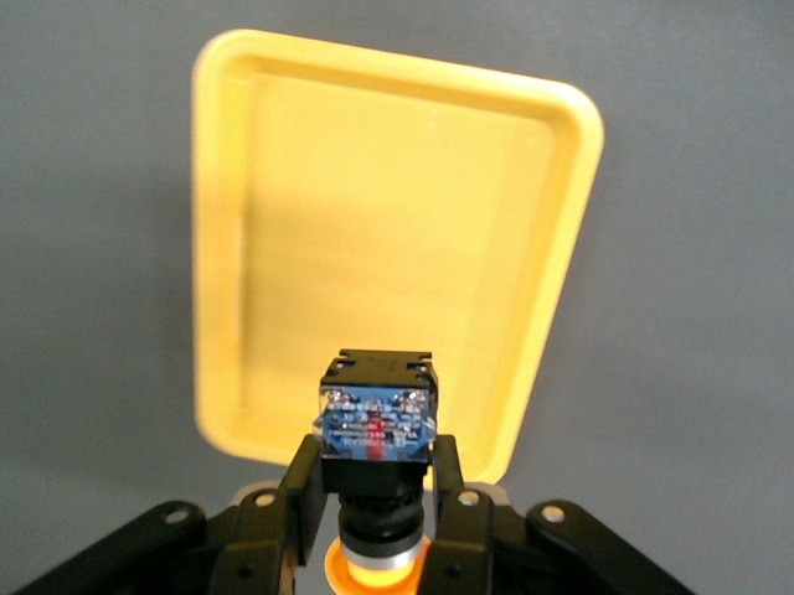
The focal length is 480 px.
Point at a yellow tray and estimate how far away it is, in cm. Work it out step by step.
Position in the image: (390, 201)
Edge pixels: (194, 234), (557, 295)
Apparent size = √((557 - 194)² + (295 - 234)²) = 368 px
Real size ≈ 26.4 cm
Distance from the camera = focal length · real size / apparent size = 480 · 26.4 / 368 = 34.4 cm
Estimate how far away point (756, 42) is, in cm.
30.4
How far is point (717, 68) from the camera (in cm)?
31.0
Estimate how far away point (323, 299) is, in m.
0.387
